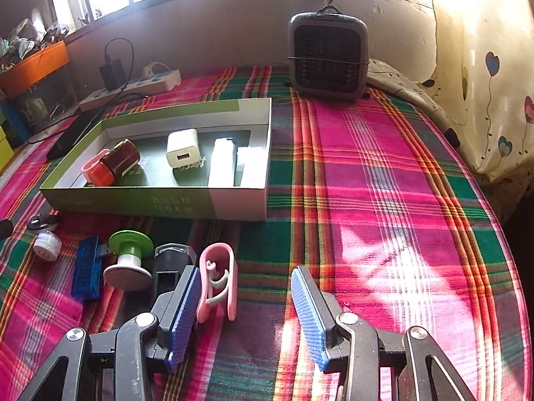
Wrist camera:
Operator: closest to cam between the red-capped bottle and the pink clip?
Robot: The pink clip
Operator: In terms of depth, which comes first from the camera: the plaid-covered worktop or the white charger?
Robot: The plaid-covered worktop
Operator: I need the width of the white charger. [inches]
Robot: 1.3 inches
